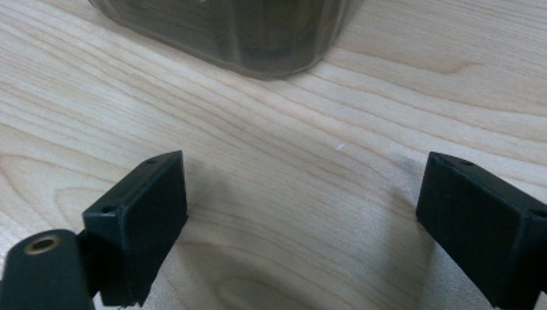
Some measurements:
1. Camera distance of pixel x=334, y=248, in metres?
0.096 metres
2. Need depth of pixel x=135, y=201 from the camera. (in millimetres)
63 millimetres
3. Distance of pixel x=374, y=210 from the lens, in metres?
0.102 metres
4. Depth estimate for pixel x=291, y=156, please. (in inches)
4.4 inches
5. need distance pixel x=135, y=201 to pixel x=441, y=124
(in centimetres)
11.2 centimetres
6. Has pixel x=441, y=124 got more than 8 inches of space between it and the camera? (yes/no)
no
